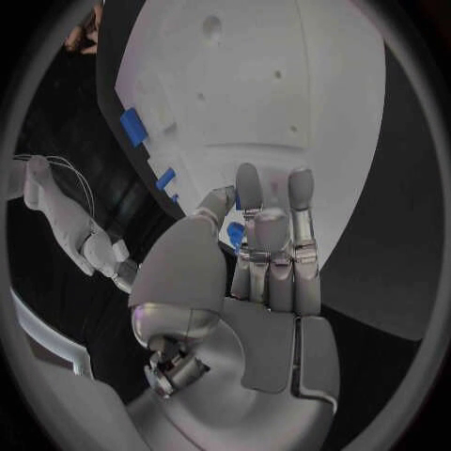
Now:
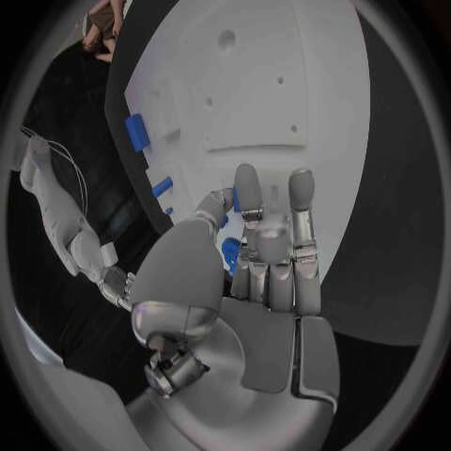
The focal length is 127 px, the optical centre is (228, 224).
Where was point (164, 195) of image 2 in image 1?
[169, 186]
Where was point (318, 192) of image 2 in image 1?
[318, 190]
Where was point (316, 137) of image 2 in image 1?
[318, 137]
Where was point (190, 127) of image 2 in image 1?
[186, 121]
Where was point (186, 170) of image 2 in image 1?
[187, 161]
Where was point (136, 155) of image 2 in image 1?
[136, 147]
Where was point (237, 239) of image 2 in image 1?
[242, 225]
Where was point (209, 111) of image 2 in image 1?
[202, 107]
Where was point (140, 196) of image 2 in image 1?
[145, 182]
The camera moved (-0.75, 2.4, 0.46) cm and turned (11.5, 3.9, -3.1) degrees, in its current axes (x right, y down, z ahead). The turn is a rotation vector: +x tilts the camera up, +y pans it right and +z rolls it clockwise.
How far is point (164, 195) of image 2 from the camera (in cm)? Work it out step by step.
Same point in image 1: (169, 186)
Lens distortion: too large to triangulate
Estimated depth ≈ 26.0 cm
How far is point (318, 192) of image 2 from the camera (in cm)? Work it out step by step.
Same point in image 1: (318, 190)
Lens distortion: too large to triangulate
Estimated depth ≈ 9.9 cm
